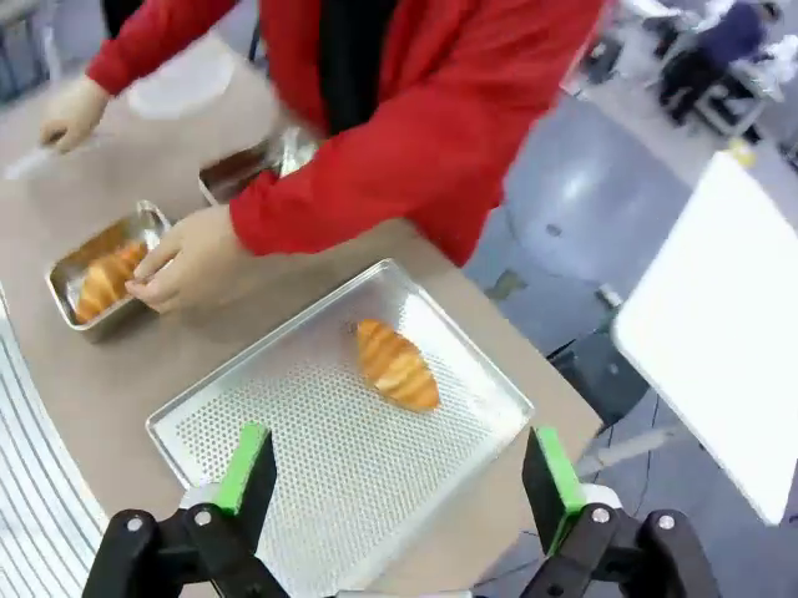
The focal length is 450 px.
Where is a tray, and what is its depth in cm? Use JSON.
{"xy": [313, 467], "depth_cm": 50.1}
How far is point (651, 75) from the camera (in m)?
3.644
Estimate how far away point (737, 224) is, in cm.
104.2
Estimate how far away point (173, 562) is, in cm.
8.2
